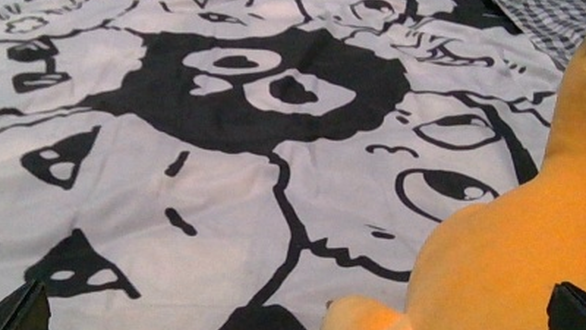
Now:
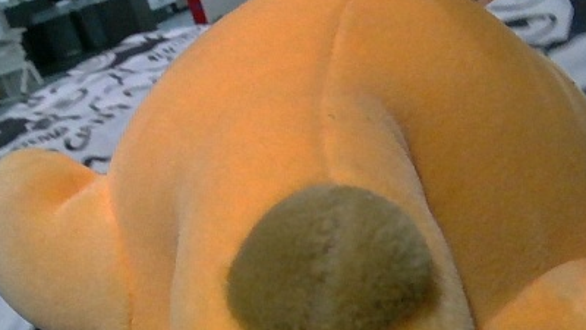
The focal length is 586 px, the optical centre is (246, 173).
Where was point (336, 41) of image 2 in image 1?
moved
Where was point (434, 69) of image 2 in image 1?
moved
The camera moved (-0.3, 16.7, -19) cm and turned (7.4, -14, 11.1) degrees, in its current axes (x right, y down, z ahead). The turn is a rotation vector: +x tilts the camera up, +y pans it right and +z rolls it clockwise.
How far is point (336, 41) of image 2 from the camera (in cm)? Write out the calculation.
Match in image 1: it moved, so can't triangulate
Depth by eye ~ 11.2 cm
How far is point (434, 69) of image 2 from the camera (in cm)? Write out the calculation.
Match in image 1: it moved, so can't triangulate
Depth by eye ~ 11.1 cm
